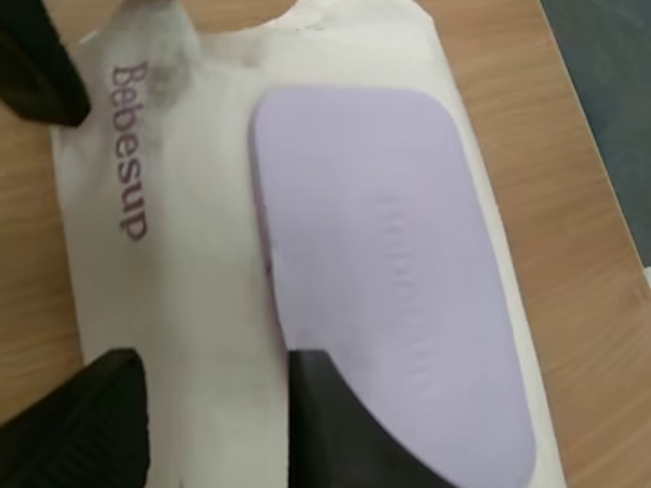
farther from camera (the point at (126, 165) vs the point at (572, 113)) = the point at (572, 113)
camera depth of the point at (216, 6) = 25.6cm
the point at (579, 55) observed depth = 34.1cm
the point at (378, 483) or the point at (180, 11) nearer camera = the point at (378, 483)
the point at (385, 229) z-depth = 17.8cm
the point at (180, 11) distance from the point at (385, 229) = 7.8cm
